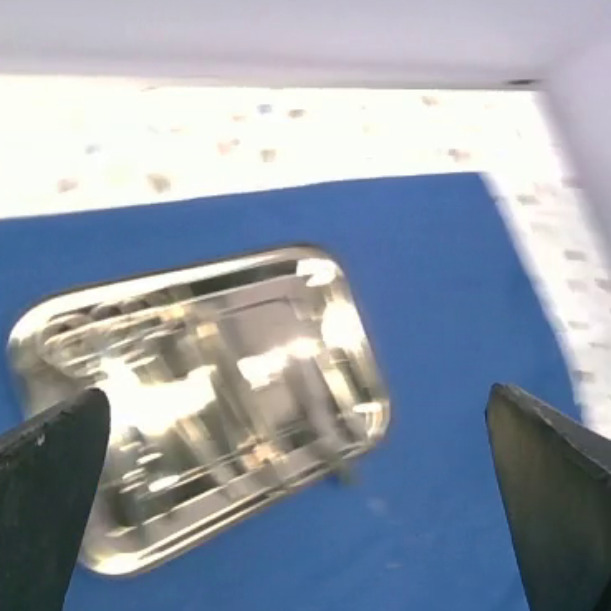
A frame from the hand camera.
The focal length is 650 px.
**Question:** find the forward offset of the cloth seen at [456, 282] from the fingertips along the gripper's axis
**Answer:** 299 mm forward.

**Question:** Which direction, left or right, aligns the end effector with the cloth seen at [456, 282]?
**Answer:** I'd say right.

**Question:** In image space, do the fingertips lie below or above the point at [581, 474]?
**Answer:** In the camera image, the fingertips are above the point at [581, 474].

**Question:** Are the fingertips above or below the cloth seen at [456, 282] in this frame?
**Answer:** The fingertips appear below the cloth seen at [456, 282] in the frame.

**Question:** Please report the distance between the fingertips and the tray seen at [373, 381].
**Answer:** 338 mm, roughly.

